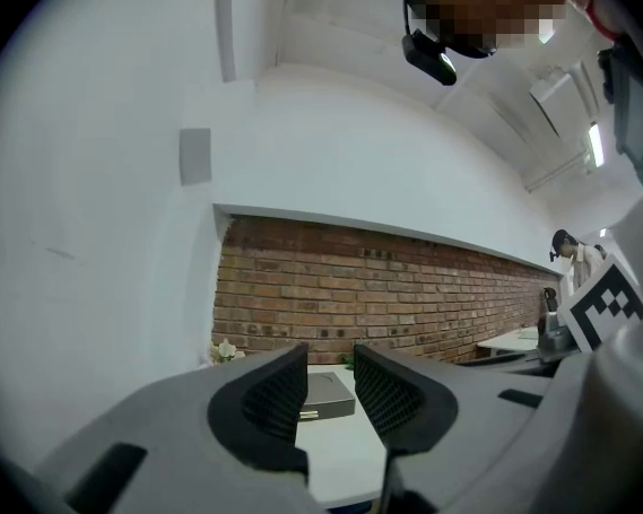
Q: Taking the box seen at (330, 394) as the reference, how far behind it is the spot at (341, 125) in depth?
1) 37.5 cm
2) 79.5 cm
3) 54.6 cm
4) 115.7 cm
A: 3)
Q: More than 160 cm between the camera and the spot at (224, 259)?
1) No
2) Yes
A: 1)
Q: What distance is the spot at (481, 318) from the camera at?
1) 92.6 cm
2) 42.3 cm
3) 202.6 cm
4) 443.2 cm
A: 1)
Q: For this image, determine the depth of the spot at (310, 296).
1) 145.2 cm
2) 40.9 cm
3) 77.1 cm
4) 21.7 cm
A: 3)
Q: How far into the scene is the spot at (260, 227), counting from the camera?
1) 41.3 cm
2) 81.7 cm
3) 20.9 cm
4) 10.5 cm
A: 2)
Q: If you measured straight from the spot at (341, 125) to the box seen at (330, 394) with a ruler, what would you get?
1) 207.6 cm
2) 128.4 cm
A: 2)
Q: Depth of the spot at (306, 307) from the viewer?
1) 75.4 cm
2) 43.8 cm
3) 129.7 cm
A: 1)
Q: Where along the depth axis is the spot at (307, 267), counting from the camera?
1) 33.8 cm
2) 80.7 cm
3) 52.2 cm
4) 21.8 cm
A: 2)
